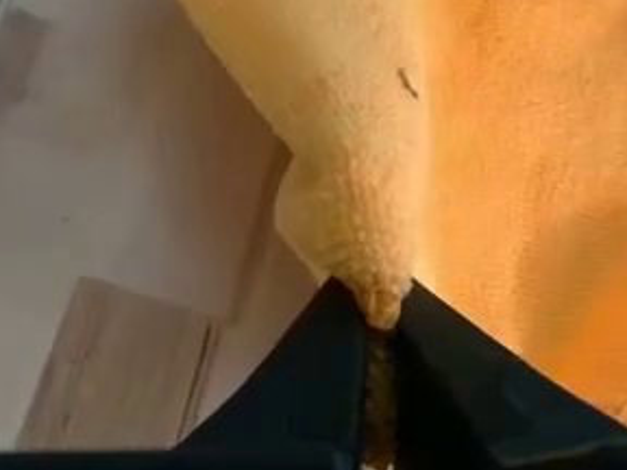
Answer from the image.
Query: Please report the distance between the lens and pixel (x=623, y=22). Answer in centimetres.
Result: Close to 21.3 cm.
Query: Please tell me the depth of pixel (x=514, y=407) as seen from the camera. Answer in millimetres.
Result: Maybe 67 mm.
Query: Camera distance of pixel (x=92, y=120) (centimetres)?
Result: The camera is 18.8 cm from pixel (x=92, y=120).
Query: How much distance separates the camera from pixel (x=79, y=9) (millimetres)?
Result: Somewhere near 192 mm.
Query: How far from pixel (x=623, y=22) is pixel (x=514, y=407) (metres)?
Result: Approximately 0.183 m.
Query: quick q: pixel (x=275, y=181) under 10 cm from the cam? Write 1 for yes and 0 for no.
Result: 0
